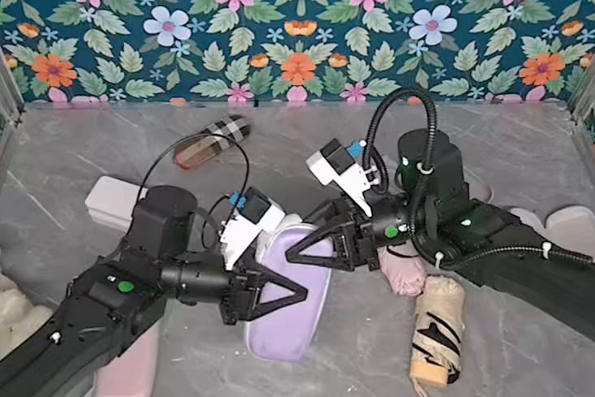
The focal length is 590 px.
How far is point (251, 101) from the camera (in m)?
1.250
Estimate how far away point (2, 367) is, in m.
0.495
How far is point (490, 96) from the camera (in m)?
1.256
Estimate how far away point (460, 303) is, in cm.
92.4
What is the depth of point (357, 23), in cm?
112.1
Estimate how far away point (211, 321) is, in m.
0.935
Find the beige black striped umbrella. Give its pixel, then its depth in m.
(442, 301), 0.912 m
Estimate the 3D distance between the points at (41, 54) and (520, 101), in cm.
99.6
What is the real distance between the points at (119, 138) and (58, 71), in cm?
18.9
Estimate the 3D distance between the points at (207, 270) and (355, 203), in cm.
18.5
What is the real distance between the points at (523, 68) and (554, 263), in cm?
73.2
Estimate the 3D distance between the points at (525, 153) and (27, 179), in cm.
95.3
